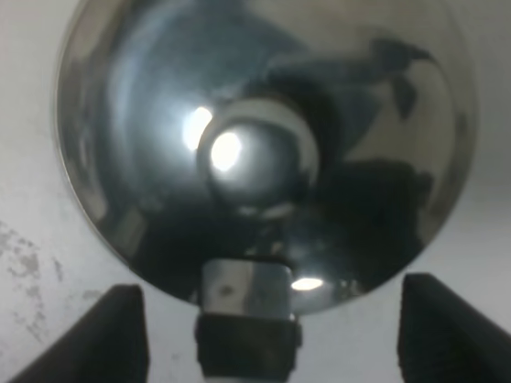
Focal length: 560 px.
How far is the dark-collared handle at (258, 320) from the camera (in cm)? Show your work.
True size ≈ 1.8 cm
Opposite edges: (197, 318), (297, 322)
Size in pixels = sqrt((297 - 197)^2 + (322 - 318)^2) = 100 px
Depth = focal length * true size / size in pixels = 560 * 1.8 / 100 = 10.1 cm
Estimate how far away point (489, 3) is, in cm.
18.2
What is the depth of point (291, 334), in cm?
10.0
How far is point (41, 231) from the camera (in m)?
0.195
